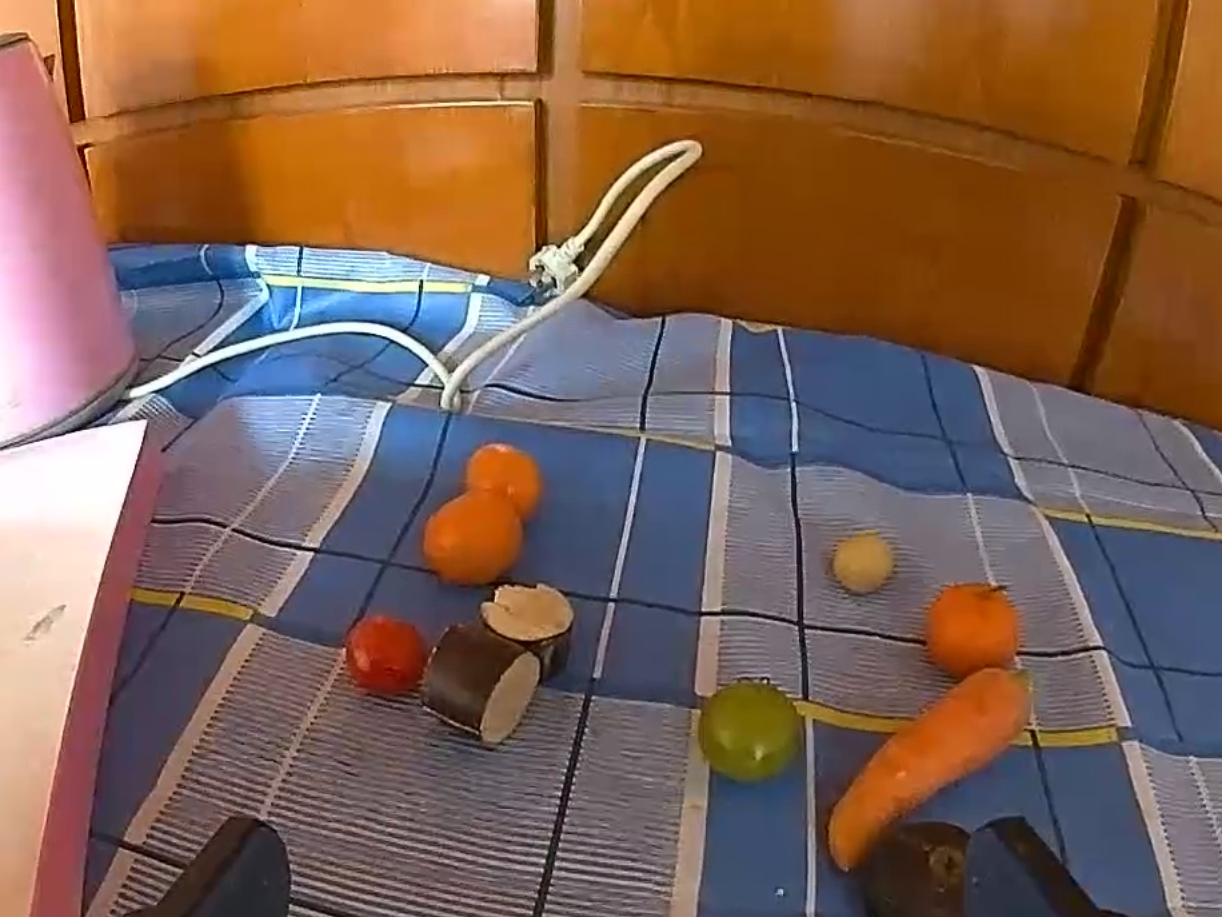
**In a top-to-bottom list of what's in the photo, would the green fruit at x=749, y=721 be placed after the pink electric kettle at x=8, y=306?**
yes

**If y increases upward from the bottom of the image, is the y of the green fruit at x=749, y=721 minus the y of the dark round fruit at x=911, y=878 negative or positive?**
positive

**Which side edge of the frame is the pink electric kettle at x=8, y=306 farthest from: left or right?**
right

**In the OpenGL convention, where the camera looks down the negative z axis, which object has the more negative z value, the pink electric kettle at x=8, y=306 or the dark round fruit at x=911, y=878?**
the pink electric kettle

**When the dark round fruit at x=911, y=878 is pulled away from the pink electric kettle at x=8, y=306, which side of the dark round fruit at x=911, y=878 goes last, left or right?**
left

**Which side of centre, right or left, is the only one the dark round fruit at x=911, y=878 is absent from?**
left

